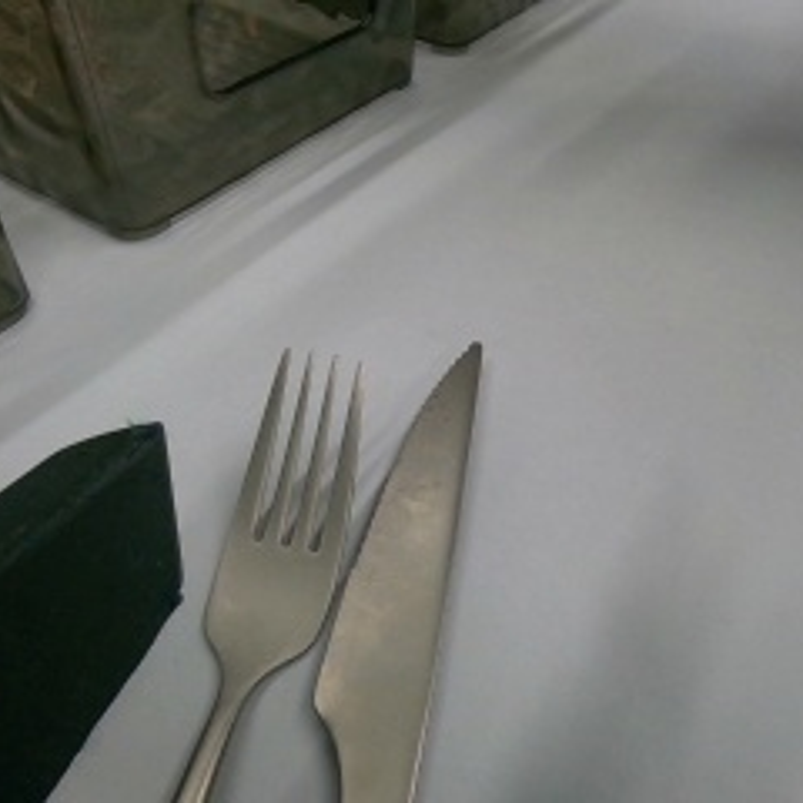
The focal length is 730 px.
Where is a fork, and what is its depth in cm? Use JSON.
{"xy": [282, 537], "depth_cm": 15.5}
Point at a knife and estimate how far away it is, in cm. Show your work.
Location: (403, 567)
Edges: (357, 565), (446, 579)
Size in pixels = sqrt((446 - 357)^2 + (579 - 565)^2) = 90 px
True size ≈ 1.8 cm
Distance = focal length * true size / size in pixels = 730 * 1.8 / 90 = 14.6 cm
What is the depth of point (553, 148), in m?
0.275
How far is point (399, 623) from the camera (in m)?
0.140
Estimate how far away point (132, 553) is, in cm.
7.3
